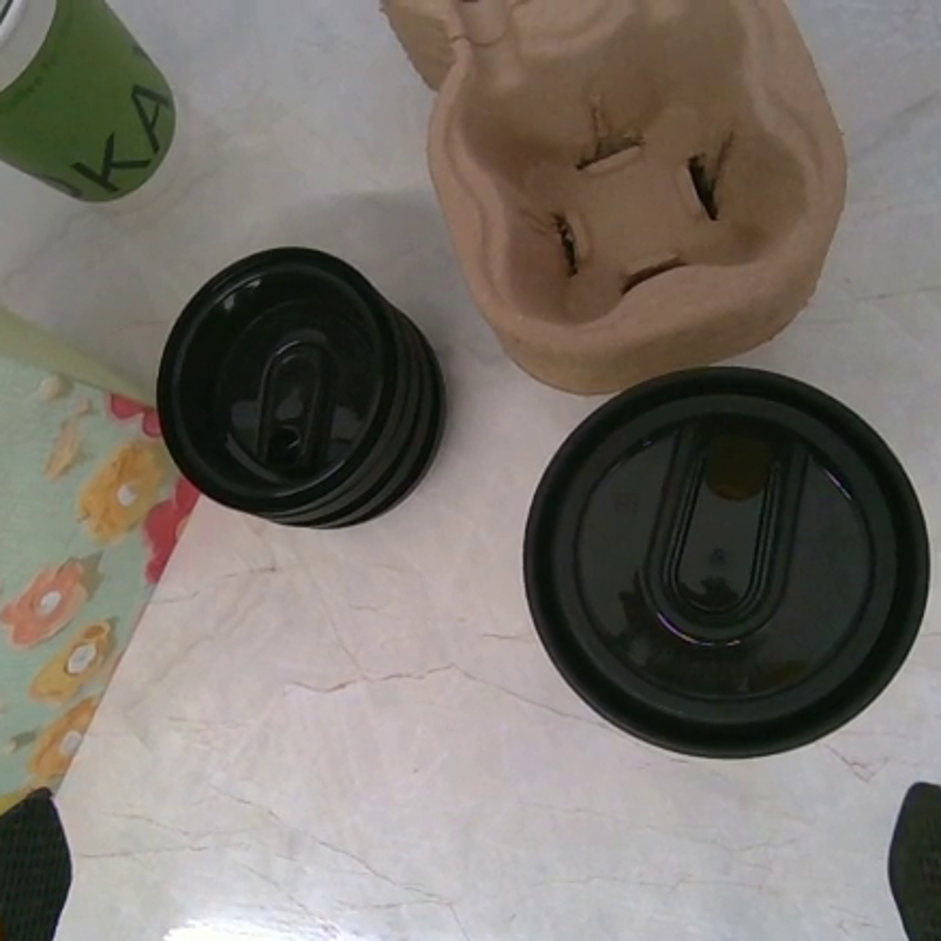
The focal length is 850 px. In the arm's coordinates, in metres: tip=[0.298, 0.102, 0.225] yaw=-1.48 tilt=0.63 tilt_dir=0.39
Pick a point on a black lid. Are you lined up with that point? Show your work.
Black lid: at (727, 551)
Going straight down, the gripper lands at: (601, 695)
Offset right in the picture: about 0.036 m
Offset up in the picture: about 0.039 m
Picture right, in the arm's axes = (cos(yaw), sin(yaw)) = (cos(-1.48), sin(-1.48)) = (0.091, -0.996)
Picture up, in the arm's axes = (-sin(yaw), cos(yaw)) = (0.996, 0.091)
Move = offset right * picture right + offset up * picture up = 0.036 * (0.091, -0.996) + 0.039 * (0.996, 0.091) = (0.042, -0.032) m
New position = tip + move = (0.298, 0.102) + (0.042, -0.032) = (0.340, 0.070) m
Distance to move = sqrt(0.042^2 + (-0.032)^2) = 0.053 m
Lined up (within 0.02 m)? 0.053 >= 0.02, so no
